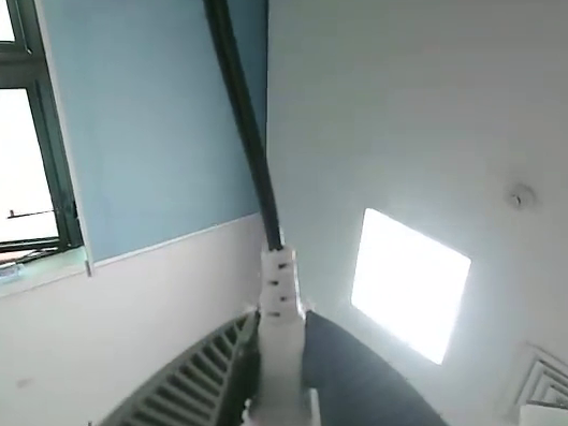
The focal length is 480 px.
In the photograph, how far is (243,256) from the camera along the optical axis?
2.850 meters

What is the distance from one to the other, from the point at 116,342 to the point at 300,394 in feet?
9.035

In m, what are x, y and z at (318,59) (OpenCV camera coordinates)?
(0.144, -0.640, 2.045)

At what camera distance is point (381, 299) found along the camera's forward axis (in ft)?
6.967

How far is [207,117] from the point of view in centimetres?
212.4

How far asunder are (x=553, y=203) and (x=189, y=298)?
194.8cm

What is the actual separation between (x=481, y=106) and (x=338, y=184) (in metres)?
0.774

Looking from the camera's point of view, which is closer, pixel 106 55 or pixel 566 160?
pixel 566 160

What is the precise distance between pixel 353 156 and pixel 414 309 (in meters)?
0.694

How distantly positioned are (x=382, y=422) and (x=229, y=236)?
267.7 centimetres

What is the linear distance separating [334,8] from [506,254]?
112.3 cm

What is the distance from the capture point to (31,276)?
2.297 metres

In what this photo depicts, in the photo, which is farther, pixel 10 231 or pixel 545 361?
pixel 10 231

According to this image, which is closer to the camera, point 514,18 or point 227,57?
point 227,57

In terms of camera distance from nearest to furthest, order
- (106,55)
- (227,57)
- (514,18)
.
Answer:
1. (227,57)
2. (514,18)
3. (106,55)

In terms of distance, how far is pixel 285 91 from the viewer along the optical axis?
7.479ft

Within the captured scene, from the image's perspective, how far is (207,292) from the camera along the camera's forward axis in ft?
9.234

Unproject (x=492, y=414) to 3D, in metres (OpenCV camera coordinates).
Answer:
(0.859, 0.833, 1.954)

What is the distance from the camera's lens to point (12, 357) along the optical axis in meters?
2.385

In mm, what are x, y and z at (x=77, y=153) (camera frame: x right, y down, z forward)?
(-790, -226, 1910)

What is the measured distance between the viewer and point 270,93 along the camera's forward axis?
237.5 cm

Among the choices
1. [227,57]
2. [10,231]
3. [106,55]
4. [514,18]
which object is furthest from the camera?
[10,231]

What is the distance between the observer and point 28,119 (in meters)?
2.207
